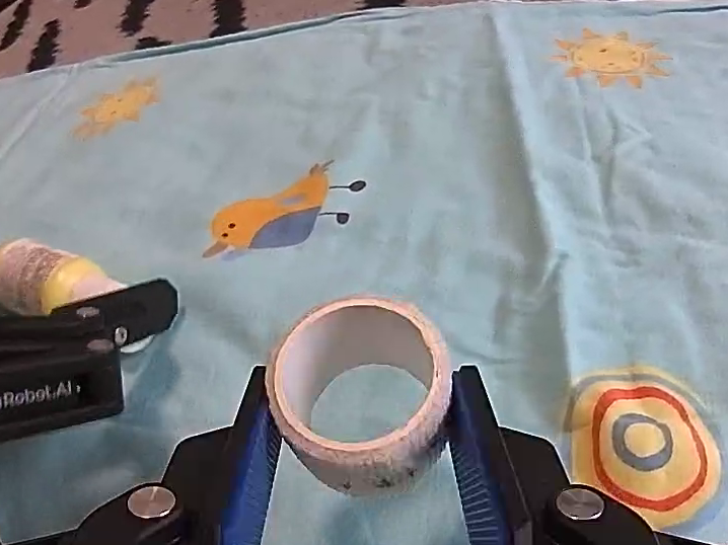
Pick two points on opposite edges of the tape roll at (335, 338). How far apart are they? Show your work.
True size ≈ 4.0 cm
Edge pixels: (358, 296), (358, 495)
Size in the image = 495 - 296 = 199 px
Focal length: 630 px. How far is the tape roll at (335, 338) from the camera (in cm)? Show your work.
Depth = focal length × true size / size in the image = 630 × 4.0 / 199 = 12.7 cm
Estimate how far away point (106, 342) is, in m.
0.152
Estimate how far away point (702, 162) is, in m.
0.208
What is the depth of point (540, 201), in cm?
21.1
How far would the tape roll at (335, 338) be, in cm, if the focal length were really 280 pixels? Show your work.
Depth = focal length × true size / size in the image = 280 × 4.0 / 199 = 5.6 cm
